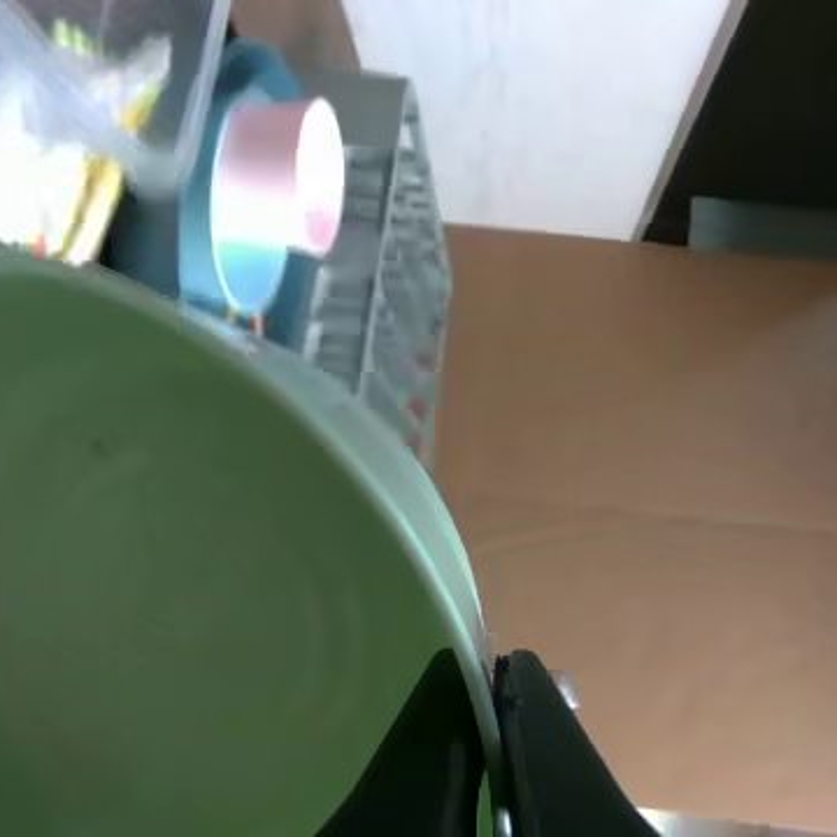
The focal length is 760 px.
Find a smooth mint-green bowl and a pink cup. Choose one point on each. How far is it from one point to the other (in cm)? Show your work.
Smooth mint-green bowl: at (103, 594), depth ≈ 12.6 cm
Pink cup: at (277, 163), depth ≈ 35.7 cm
Gap in the image plane ≈ 15.4 cm
Depth gap = 35.7 - 12.6 = 23.1 cm
Total distance = √(gap in the image plane² + depth gap²) = √(15.4² + 23.1²) = 27.8 cm
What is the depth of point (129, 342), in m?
0.103
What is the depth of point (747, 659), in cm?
110.8
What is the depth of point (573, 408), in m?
1.164
